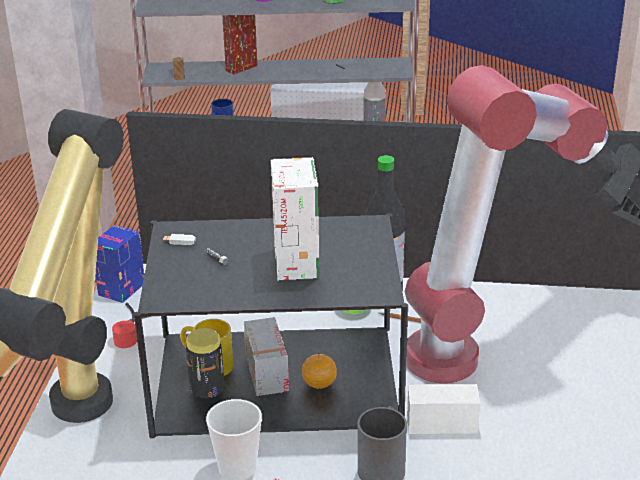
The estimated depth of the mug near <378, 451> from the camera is 1.7 meters.
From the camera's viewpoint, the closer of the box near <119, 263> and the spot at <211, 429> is the spot at <211, 429>.
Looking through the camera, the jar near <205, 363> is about 1.9 meters away.
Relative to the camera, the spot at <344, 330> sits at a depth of 2.1 meters.
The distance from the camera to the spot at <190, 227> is 2.0 meters.
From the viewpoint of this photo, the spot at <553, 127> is 1.9 meters away.
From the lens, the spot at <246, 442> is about 1.7 meters away.
